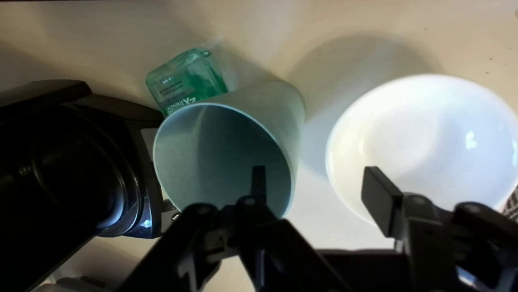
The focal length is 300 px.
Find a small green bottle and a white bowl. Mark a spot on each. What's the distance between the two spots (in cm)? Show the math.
Small green bottle: at (186, 79), depth ≈ 25.4 cm
White bowl: at (408, 134), depth ≈ 24.9 cm
Gap across the image ≈ 19.4 cm
Depth gap = 25.4 - 24.9 = 0.5 cm
Total distance = √(gap across the image² + depth gap²) = √(19.4² + 0.5²) = 19.4 cm
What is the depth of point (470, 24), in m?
0.209
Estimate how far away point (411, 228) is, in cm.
9.8
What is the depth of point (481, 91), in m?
0.194
